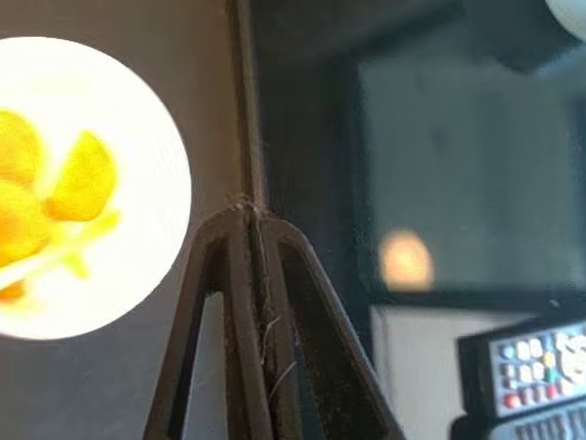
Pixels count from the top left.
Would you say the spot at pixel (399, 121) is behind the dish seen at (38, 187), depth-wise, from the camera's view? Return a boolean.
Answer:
True
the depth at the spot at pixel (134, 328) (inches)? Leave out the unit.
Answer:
13.6
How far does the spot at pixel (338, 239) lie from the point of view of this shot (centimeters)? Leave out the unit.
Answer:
41.4
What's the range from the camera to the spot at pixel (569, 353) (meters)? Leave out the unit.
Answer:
0.469
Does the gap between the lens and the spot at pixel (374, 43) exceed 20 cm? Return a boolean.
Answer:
True
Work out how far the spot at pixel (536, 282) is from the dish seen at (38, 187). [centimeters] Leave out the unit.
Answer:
32.9
